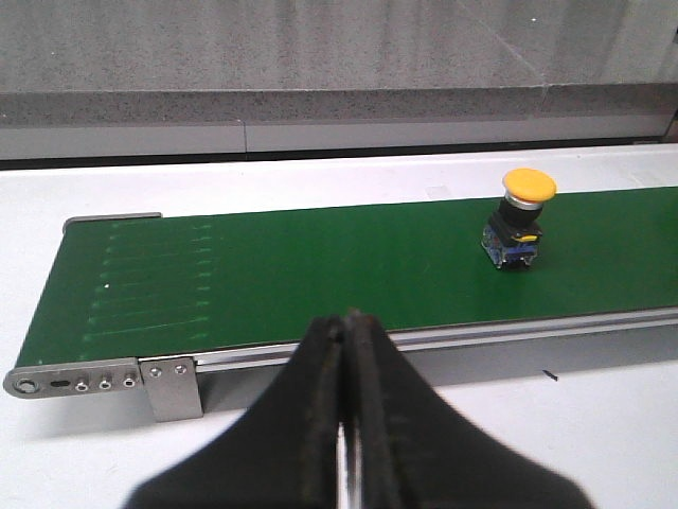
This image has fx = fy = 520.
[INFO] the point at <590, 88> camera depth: 0.652 m
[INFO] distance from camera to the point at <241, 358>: 0.352 m
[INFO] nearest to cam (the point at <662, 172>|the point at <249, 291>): The point at <249, 291>
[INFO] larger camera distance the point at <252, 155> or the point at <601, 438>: The point at <252, 155>
